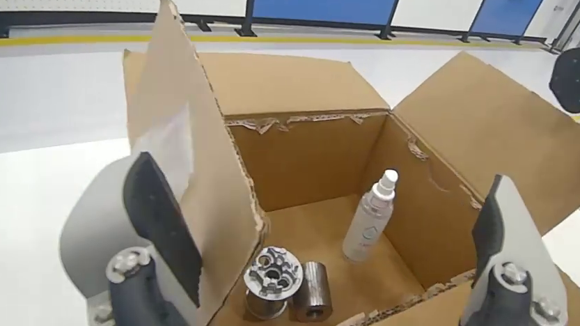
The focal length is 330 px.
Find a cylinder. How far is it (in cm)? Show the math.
Position in the image: (311, 292)
Edges: (310, 261), (310, 322)
Span in the image = 322 - 261 = 61 px
Real span: about 6.1 cm
Depth = focal length * real span / span in the image = 330 * 6.1 / 61 = 33.0 cm
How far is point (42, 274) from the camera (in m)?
0.325
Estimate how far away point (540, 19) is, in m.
4.781
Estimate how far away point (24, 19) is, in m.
1.755
